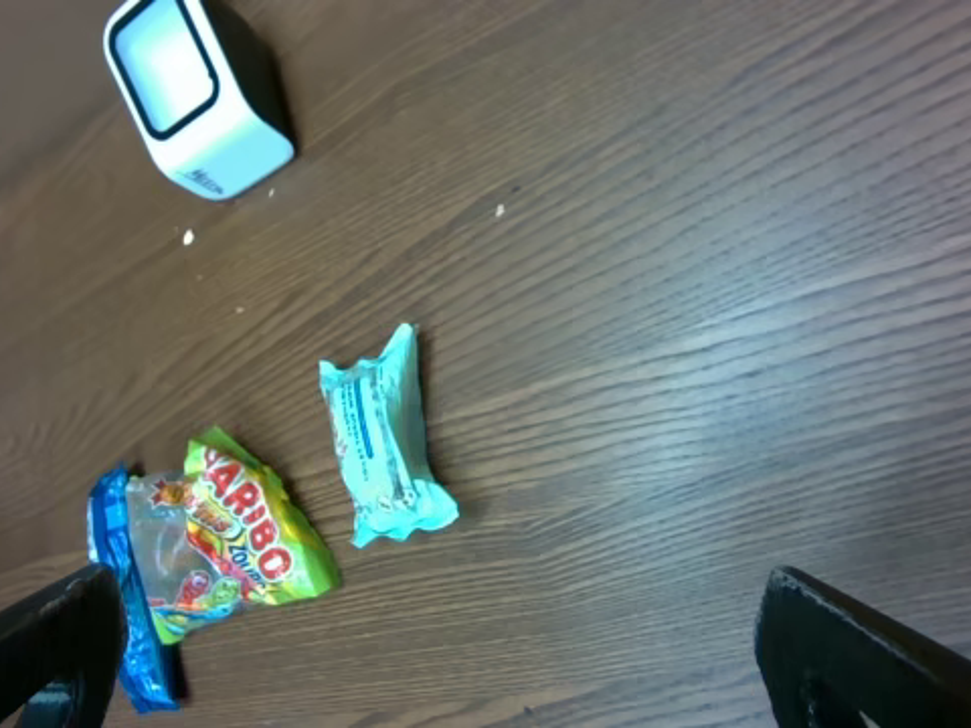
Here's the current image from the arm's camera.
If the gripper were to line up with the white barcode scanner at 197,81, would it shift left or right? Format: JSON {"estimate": "left"}
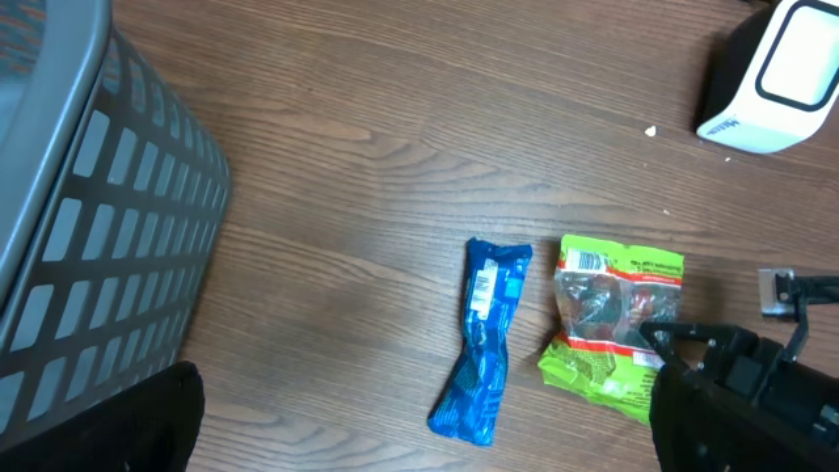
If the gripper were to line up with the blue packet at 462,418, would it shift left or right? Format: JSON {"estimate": "right"}
